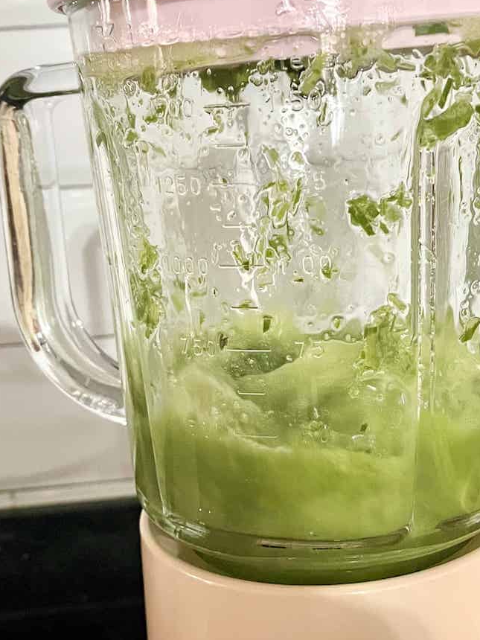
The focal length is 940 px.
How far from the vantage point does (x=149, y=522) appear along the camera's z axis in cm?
44

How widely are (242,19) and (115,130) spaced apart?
9 centimetres

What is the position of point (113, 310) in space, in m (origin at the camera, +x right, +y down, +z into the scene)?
(-0.06, 0.00, 0.45)

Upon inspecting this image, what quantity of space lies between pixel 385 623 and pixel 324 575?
1.3 inches

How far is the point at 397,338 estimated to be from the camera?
38 cm

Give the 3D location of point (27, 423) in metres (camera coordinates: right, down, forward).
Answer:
(-0.15, 0.07, 0.69)

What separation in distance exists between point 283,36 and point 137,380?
0.17m

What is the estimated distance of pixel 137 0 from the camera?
1.13 feet

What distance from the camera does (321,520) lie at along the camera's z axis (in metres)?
0.38

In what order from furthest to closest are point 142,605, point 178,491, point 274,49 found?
point 142,605 → point 178,491 → point 274,49

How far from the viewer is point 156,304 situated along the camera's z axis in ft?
1.34

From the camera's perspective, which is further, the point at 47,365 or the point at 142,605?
the point at 142,605

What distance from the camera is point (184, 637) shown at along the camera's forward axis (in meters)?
0.40

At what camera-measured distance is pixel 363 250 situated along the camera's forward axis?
0.37 meters

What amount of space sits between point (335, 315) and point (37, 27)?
1.19ft

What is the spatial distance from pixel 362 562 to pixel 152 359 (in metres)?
0.13

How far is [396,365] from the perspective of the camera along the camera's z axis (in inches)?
14.9

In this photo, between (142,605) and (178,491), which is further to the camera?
(142,605)

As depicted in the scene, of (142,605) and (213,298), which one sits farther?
(142,605)

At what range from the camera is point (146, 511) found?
0.45 meters

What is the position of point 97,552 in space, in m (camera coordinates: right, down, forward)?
(-0.10, 0.17, 0.70)

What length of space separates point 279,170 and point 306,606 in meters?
0.17

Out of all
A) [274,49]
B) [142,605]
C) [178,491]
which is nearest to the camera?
[274,49]
